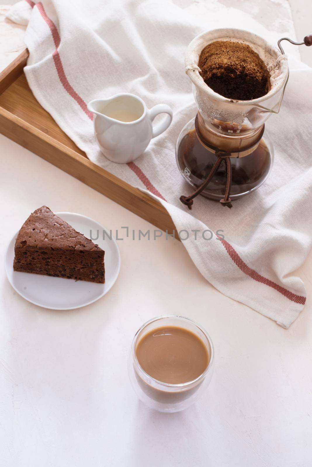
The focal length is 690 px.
**Question:** I need the length of the brewed coffee in carafe at 230,113.
A) 20.3 cm
B) 37.3 cm
**Answer:** A

**Question:** Any idea how wide the cloth coffee filter is?
A) 5.5 cm
B) 1.2 cm
C) 2.5 cm
D) 11.7 cm
**Answer:** D

**Question:** Wider than 5.6 cm? I mean the double-walled glass cup.
A) No
B) Yes
**Answer:** B

**Question:** I'm curious how long the slice of chocolate cake is.
A) 6.1 cm
B) 11.6 cm
**Answer:** B

**Question:** Distance of the white ceramic plate at 66,287 relative to the double-walled glass cup at 164,390?
A) 45.7 cm
B) 19.5 cm
C) 69.9 cm
D) 29.9 cm
**Answer:** B

**Question:** How wide is the slice of chocolate cake where the fingers would close on it?
A) 1.8 cm
B) 3.6 cm
C) 7.0 cm
D) 0.9 cm
**Answer:** C

**Question:** How far into the scene is the white ceramic plate, counting from the camera?
A) 131.6 cm
B) 87.4 cm
**Answer:** B

